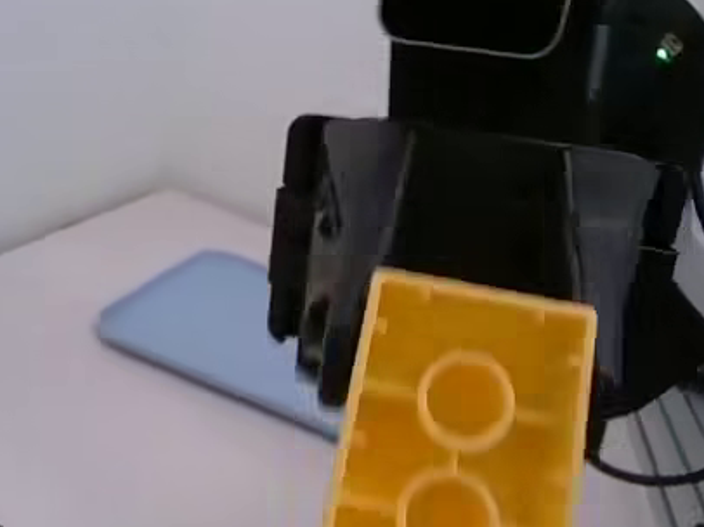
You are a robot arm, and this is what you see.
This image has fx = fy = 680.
What's the camera depth reading for the spot at pixel (70,503)? Use centimeters. Roughly is fine.
40
What's the camera depth reading for the spot at pixel (427,91)? Use centimeters. Roughly is fine.
18
What's the camera depth reading for the spot at pixel (297,420)? Use centimeters. Roughly is fine.
56
What's the camera depth reading for the spot at pixel (384,238)? Use centimeters. Roughly is fine.
12
What's the camera depth reading for the spot at pixel (224,224)? Use centimeters. Roughly is fine.
94
What's the camera depth reading for the spot at pixel (42,288)? Use centimeters. Roughly is fine.
63
From the camera's point of view, is the spot at pixel (366,508) more than 5 cm away? Yes or no?
Yes
